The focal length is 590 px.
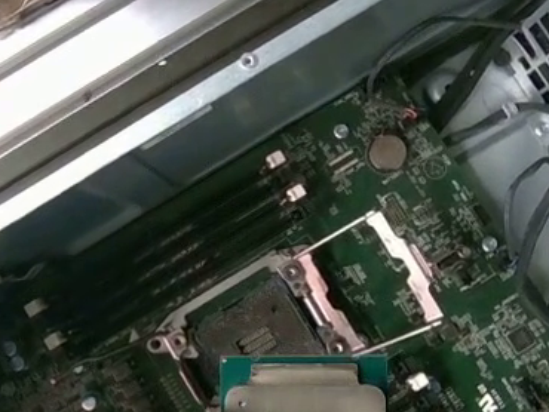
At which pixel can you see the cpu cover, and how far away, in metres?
(422, 277), 0.315 metres

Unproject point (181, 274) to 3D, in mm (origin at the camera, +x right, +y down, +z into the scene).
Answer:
(-50, 37, 317)

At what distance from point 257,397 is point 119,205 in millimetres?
151

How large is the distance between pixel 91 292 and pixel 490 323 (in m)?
0.216

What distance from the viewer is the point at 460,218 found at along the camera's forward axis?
320mm

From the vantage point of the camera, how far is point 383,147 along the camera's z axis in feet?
1.043

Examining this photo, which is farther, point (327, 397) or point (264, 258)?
point (264, 258)

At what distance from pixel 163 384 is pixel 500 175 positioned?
22.0cm

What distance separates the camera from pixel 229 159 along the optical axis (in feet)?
1.047

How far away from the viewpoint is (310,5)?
17.7cm

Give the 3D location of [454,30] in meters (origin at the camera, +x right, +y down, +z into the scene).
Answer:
(0.101, -0.099, 0.332)

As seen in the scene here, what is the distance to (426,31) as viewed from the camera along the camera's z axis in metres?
0.308

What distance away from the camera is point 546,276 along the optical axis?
1.073 ft

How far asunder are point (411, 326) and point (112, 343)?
0.161 meters

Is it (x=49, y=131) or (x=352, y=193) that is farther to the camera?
(x=352, y=193)

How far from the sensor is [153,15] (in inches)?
13.90

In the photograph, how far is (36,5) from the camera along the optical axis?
0.351 metres

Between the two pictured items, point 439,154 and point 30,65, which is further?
point 30,65
